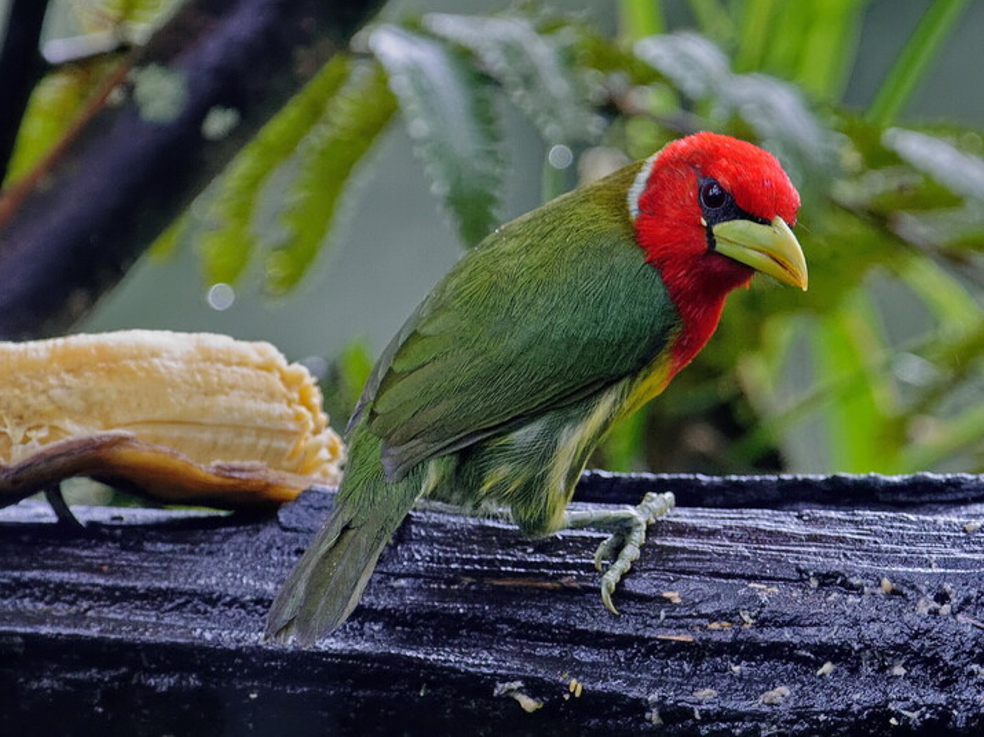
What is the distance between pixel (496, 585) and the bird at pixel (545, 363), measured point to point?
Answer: About 1.8 in
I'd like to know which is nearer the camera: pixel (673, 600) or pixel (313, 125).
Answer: Pixel (673, 600)
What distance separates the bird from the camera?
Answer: About 14.4 in
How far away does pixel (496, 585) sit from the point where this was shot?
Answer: About 13.5 in
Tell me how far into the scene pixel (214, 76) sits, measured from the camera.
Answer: About 16.0 in
